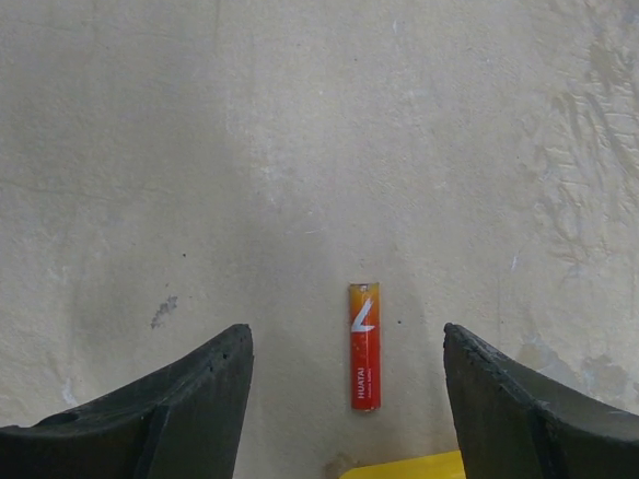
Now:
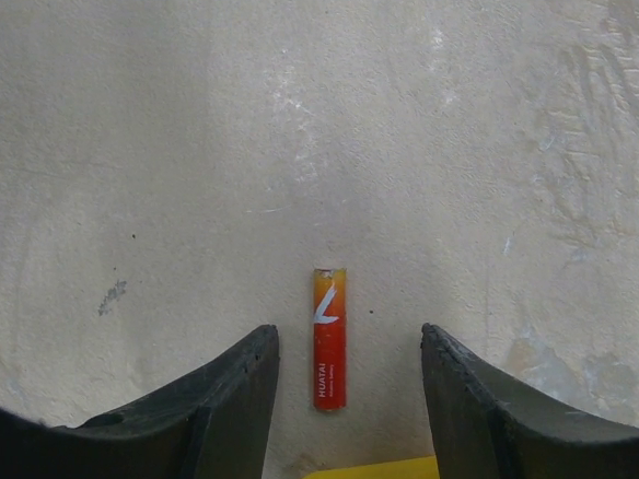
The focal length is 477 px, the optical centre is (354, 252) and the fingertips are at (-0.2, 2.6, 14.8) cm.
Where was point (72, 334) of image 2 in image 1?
[126, 346]
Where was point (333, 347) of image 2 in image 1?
[370, 353]
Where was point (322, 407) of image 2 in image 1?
[360, 408]
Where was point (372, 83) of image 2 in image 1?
[396, 121]
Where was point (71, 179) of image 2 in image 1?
[126, 203]
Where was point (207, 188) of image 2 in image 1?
[251, 212]
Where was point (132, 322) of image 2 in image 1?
[183, 334]
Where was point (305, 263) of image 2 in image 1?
[341, 278]
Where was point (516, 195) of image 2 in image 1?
[521, 218]
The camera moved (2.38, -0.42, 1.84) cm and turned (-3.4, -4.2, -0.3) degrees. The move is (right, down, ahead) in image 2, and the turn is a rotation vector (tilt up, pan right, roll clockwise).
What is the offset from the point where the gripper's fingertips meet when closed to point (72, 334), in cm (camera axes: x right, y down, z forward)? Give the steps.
In image 1: (126, 346)
Lens distortion: small
Corrected for the turn = (126, 346) rotated by (3.4, 4.2, 0.3) degrees = (169, 313)
Disparity in x = 169 - 72 = 97 px
Pixels from centre = 169 - 354 = -185 px
Depth = (focal length · move right - pixels from centre · move ahead) / disparity = (477 · 2.38 - (-185) · 1.84) / 97 = (1135.26 - (-340.4)) / 97 = 1475.66 / 97 = 15.2 cm
Right of the camera = (x - centre x) · depth / focal length = (72 - 354) · 15.2 / 477 = -9.0 cm
Down from the camera = (y - centre y) · depth / focal length = (334 - 252) · 15.2 / 477 = 2.6 cm
Offset = (right, down, depth) - fingertips = (-9.0, 2.6, 15.2) - (-0.2, 2.6, 14.8) = (-8.8, 0.0, 0.4) cm
Would closing now pinch that exact spot? no
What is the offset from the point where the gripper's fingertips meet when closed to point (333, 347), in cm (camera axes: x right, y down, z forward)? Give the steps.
In image 1: (370, 353)
Lens distortion: small
Corrected for the turn = (370, 353) rotated by (3.4, 4.2, 0.3) degrees = (404, 324)
Disparity in x = 404 - 333 = 71 px
Pixels from centre = 404 - 354 = 50 px
Depth = (focal length · move right - pixels from centre · move ahead) / disparity = (477 · 2.38 - 50 · 1.84) / 71 = (1135.26 - 92) / 71 = 1043.26 / 71 = 14.7 cm
Right of the camera = (x - centre x) · depth / focal length = (333 - 354) · 14.7 / 477 = -0.6 cm
Down from the camera = (y - centre y) · depth / focal length = (347 - 252) · 14.7 / 477 = 2.9 cm
Offset = (right, down, depth) - fingertips = (-0.6, 2.9, 14.7) - (-0.2, 2.6, 14.8) = (-0.4, 0.3, -0.1) cm
Would closing now pinch that exact spot? yes
